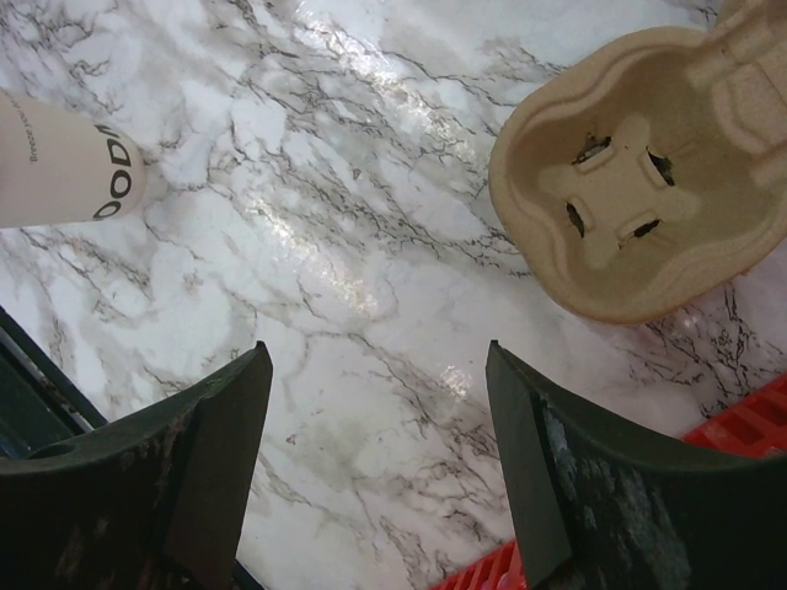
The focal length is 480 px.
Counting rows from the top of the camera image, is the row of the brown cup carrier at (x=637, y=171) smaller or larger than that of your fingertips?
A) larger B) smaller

B

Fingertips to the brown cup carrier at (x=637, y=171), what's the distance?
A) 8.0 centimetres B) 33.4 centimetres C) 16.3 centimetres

C

